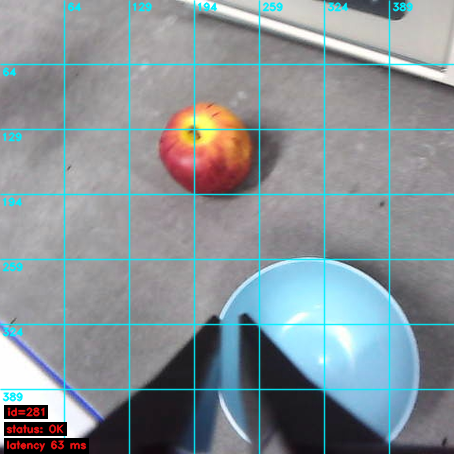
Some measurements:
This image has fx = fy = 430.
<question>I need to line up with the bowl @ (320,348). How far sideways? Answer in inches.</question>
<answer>right 2.5 in</answer>
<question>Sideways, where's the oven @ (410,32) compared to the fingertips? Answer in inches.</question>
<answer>right 5.2 in</answer>
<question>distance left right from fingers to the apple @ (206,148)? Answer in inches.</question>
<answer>left 0.7 in</answer>
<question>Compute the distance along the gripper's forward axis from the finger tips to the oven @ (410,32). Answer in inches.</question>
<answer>9.4 in</answer>
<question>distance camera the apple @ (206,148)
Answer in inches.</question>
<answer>12.6 in</answer>
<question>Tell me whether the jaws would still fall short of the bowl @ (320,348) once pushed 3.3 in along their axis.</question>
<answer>yes</answer>
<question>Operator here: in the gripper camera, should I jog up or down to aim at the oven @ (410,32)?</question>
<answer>up</answer>
